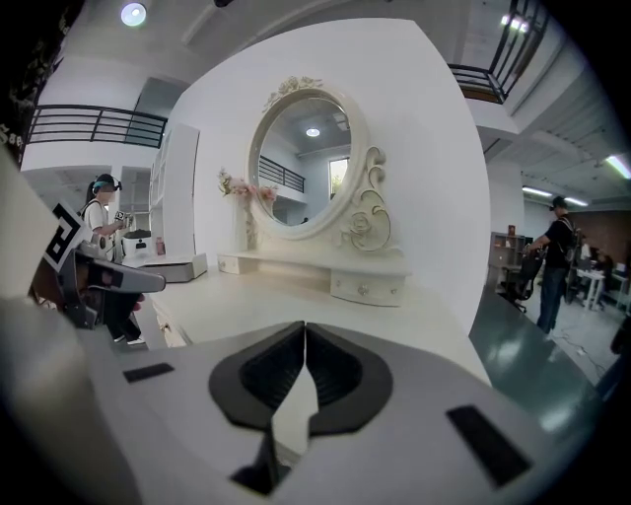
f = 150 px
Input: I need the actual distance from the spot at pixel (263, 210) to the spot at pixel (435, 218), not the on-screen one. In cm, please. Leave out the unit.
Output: 60.5
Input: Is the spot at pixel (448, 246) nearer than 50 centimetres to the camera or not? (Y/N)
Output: Y
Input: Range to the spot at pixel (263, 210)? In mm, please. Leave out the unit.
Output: 601
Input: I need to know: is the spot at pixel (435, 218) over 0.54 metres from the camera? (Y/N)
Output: N
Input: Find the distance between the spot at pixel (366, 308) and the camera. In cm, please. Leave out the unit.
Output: 31.0
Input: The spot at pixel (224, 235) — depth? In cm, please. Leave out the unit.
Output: 76.7
